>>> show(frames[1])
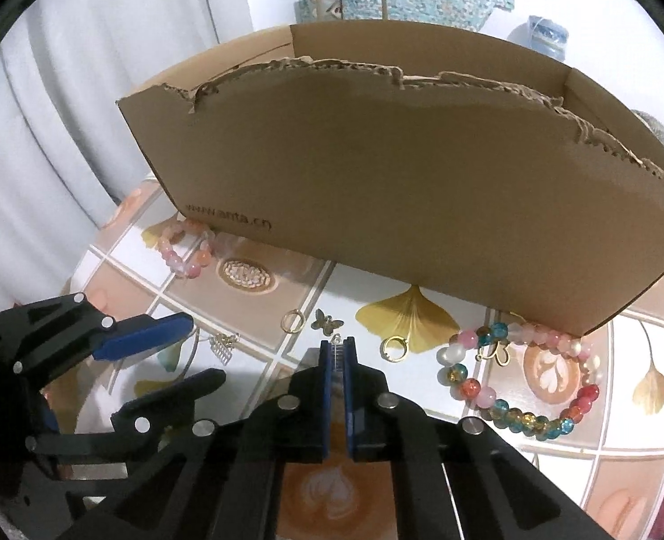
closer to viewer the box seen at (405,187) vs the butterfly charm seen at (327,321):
the box
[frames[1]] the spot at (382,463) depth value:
97 mm
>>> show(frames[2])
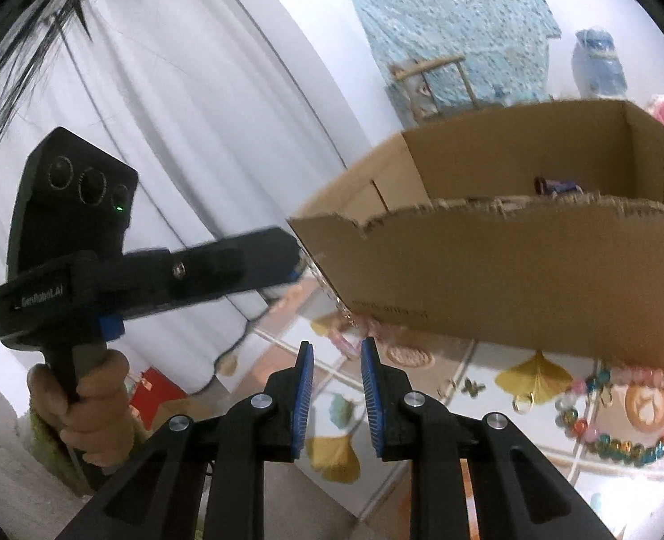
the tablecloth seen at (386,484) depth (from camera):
123 mm
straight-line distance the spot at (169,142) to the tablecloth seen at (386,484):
1391 mm
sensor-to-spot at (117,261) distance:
66 mm
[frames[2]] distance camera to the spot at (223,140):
1194 mm
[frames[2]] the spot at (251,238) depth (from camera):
88 mm
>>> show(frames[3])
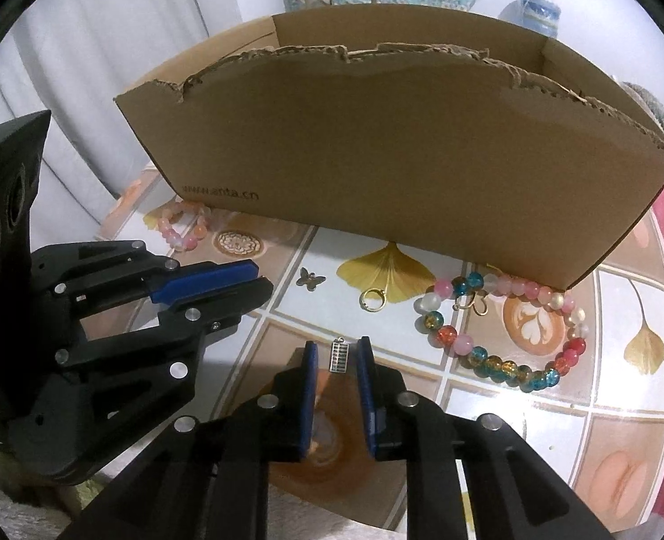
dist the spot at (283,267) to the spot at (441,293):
89 mm
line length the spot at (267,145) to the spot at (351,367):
113 mm
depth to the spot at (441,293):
130 mm
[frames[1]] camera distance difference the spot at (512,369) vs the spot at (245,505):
72 mm
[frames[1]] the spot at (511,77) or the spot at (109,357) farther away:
the spot at (511,77)
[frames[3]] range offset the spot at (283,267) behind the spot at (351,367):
35 mm
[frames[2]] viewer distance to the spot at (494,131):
241 mm
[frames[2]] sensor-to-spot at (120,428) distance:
102 mm
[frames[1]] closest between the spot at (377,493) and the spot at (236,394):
the spot at (377,493)
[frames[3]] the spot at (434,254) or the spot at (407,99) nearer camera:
the spot at (407,99)
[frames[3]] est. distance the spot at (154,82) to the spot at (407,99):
124 mm
